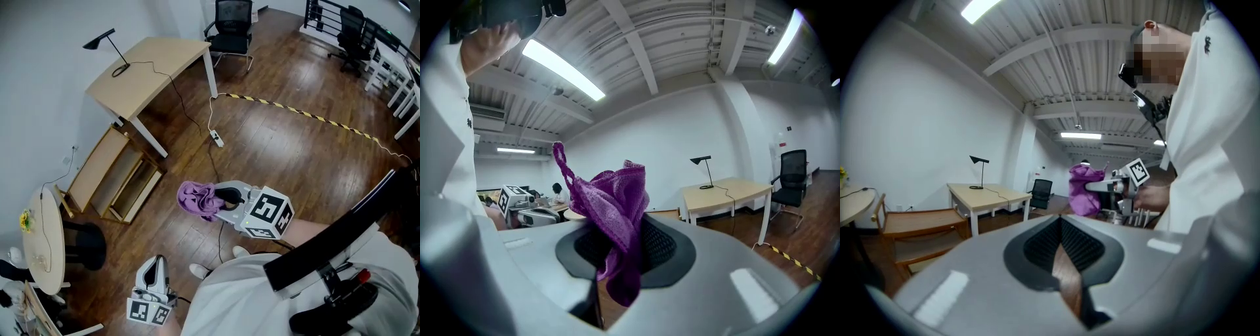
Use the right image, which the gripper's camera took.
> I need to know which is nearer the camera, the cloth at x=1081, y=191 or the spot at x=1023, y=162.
the cloth at x=1081, y=191
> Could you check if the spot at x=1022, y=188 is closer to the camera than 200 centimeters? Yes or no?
no
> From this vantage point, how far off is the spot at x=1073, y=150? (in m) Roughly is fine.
5.10 meters
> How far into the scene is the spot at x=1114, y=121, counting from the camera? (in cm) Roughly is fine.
276 centimeters
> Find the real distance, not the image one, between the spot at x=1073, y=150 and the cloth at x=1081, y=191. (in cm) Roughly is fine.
502 centimeters
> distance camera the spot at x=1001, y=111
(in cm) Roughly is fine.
186 centimeters
